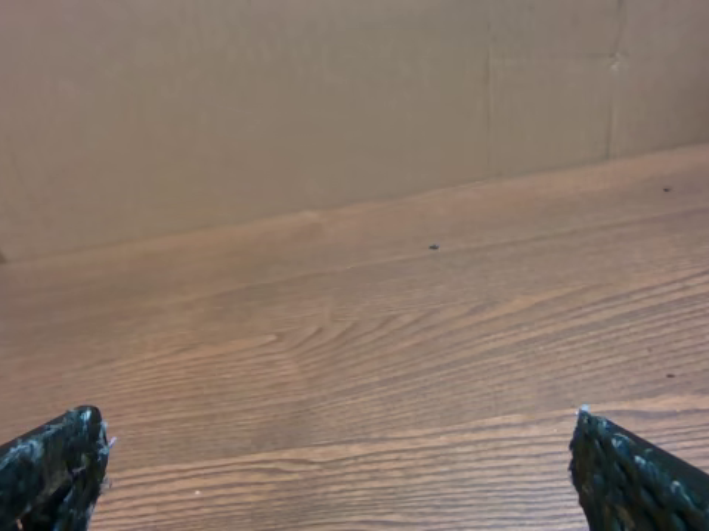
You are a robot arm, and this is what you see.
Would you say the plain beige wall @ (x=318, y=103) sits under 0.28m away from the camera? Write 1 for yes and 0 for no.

0

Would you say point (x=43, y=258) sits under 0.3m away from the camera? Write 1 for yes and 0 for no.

0

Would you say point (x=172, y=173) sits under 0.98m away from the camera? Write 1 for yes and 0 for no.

1

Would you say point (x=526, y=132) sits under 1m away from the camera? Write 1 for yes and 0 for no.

1

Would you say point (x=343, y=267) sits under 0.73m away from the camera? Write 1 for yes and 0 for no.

1

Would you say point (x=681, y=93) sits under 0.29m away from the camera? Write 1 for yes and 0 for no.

0

